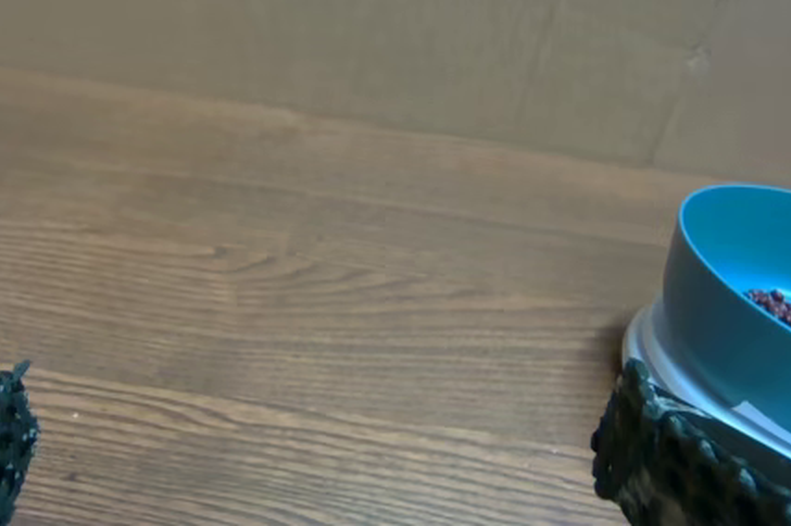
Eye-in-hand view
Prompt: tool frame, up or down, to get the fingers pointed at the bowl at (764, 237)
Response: down

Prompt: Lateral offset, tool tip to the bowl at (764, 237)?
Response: 26.1 cm right

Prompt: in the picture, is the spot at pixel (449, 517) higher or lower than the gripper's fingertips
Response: lower

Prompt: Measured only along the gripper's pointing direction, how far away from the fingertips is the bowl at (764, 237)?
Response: 23.9 cm

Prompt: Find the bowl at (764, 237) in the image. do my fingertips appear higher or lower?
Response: lower

